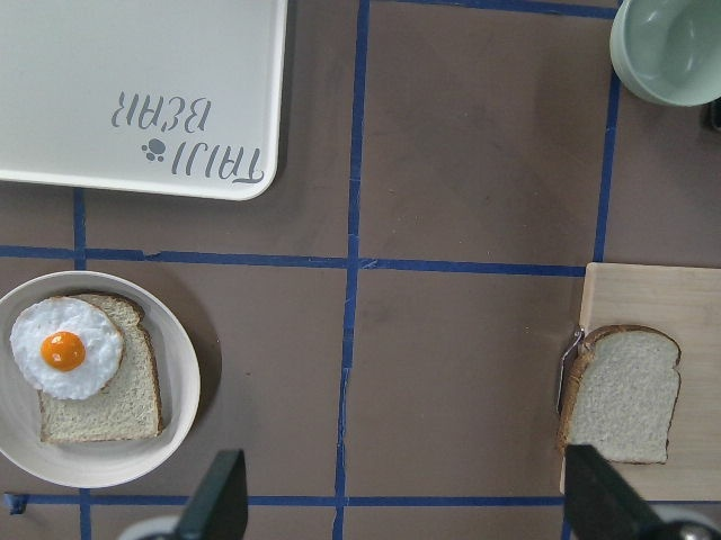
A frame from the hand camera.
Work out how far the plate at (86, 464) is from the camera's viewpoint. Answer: 48.1 centimetres
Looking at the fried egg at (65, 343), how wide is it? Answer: 9.5 centimetres
